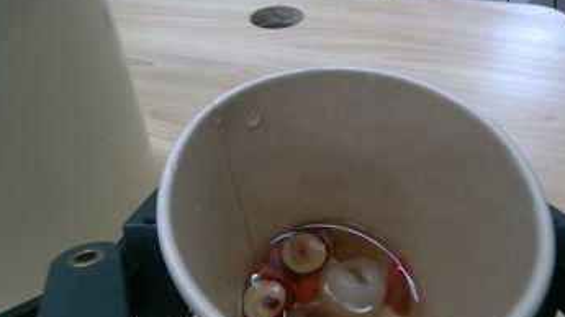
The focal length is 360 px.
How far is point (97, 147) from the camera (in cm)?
12.5
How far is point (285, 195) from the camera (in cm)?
12.5
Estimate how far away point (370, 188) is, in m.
0.122
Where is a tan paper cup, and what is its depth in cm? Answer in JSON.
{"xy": [349, 144], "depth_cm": 11.1}
